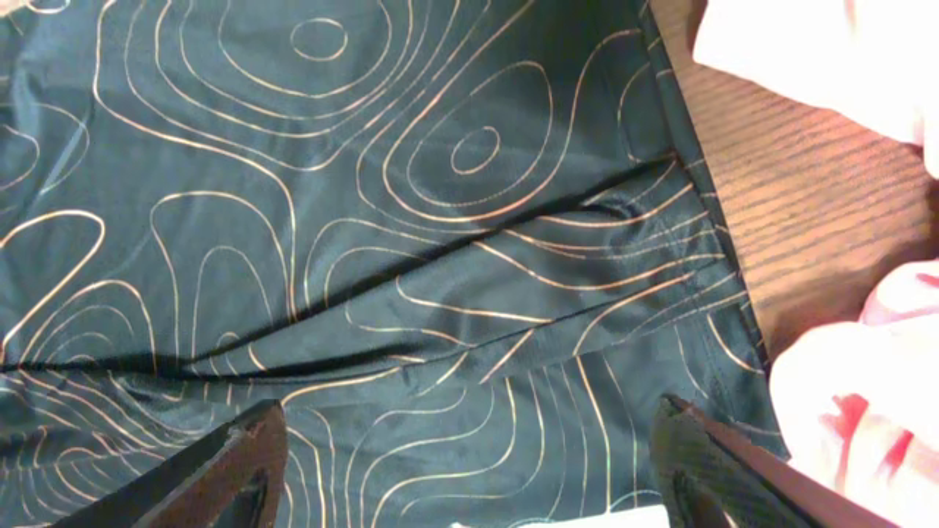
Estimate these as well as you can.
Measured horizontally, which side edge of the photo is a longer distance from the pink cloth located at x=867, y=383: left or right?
left
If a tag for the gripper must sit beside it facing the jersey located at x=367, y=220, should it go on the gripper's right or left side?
left
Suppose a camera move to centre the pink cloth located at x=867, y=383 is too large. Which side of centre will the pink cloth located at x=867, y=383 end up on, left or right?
left
